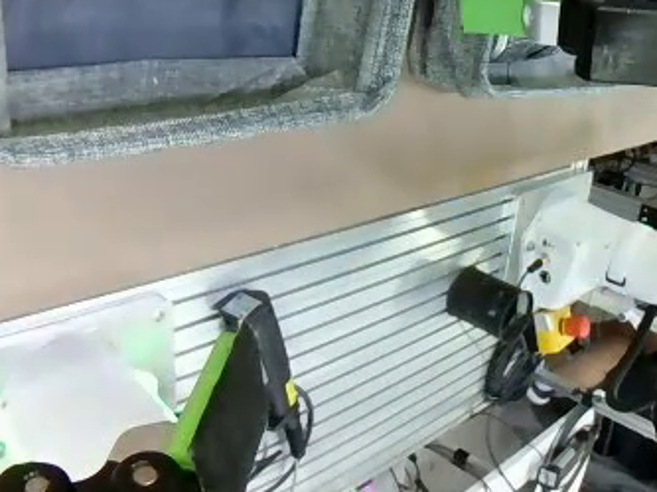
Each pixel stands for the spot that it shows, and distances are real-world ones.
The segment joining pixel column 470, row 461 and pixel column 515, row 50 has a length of 79.5 centimetres.
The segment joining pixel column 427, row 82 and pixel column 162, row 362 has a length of 36.5 centimetres.
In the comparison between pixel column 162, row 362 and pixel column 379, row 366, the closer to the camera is pixel column 162, row 362.
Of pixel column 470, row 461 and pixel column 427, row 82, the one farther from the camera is pixel column 470, row 461.
